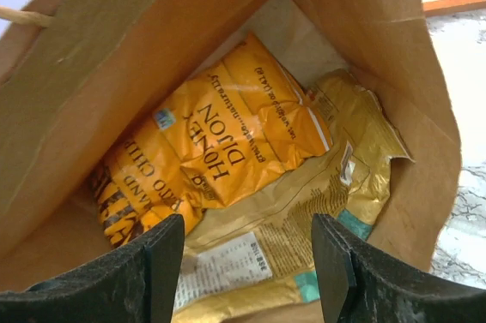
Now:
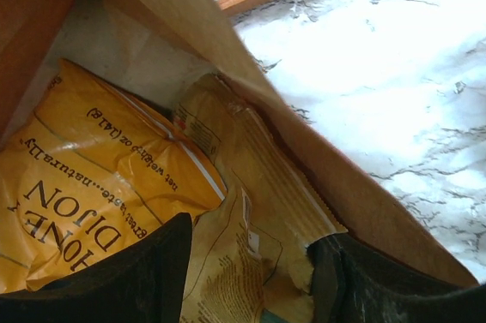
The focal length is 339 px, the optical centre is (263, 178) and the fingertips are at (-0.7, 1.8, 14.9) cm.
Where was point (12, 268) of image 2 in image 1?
[171, 155]
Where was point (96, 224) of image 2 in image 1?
[231, 146]
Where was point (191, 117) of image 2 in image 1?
[321, 93]
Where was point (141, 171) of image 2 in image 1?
[272, 120]
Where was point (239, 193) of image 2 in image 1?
[343, 145]
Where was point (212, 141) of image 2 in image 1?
[332, 112]
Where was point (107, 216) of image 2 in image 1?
[239, 143]
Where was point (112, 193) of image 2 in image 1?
[248, 129]
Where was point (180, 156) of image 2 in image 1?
[305, 116]
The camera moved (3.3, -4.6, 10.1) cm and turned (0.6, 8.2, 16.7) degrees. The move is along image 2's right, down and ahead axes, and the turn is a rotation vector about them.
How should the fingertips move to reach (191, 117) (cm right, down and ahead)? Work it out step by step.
Same point in image 1: (321, 93)
Lens distortion: small
With the camera's turn undone = (321, 93) rotated by (-0.6, -8.2, -16.7) degrees = (247, 92)
Parallax in x = 247 − 191 = 56 px
Pixels from centre = 247 − 263 = -16 px
Depth = (focal length × move right − pixels from centre × move ahead) ÷ parallax = (339 × 3.3 − (-16) × 10.1) ÷ 56 = (1118.7 − (-161.6)) ÷ 56 = 1280.3 ÷ 56 = 22.9 cm
Right of the camera = (x − centre x) × depth ÷ focal length = (191 − 263) × 22.9 ÷ 339 = -4.9 cm
Down from the camera = (y − centre y) × depth ÷ focal length = (117 − 178) × 22.9 ÷ 339 = -4.1 cm
Offset = (right, down, depth) − fingertips = (-4.9, -4.1, 22.9) − (-0.7, 1.8, 14.9) = (-4.2, -5.9, 8.0) cm
Between the fingers? no
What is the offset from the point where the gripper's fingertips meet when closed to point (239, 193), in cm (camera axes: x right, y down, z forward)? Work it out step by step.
Same point in image 1: (343, 145)
Lens distortion: small
With the camera's turn undone = (343, 145) rotated by (-0.6, -8.2, -16.7) degrees = (282, 135)
Parallax in y = 135 − 193 = -58 px
Pixels from centre = 135 − 178 = -43 px
Depth = (focal length × move down − pixels from centre × move ahead) ÷ parallax = (339 × (-4.6) − (-43) × 10.1) ÷ (-58) = (-1559.4 − (-434.3)) ÷ (-58) = -1125.1 ÷ (-58) = 19.4 cm
Right of the camera = (x − centre x) × depth ÷ focal length = (239 − 263) × 19.4 ÷ 339 = -1.4 cm
Down from the camera = (y − centre y) × depth ÷ focal length = (193 − 178) × 19.4 ÷ 339 = 0.9 cm
Offset = (right, down, depth) − fingertips = (-1.4, 0.9, 19.4) − (-0.7, 1.8, 14.9) = (-0.7, -0.9, 4.5) cm
Between the fingers? no
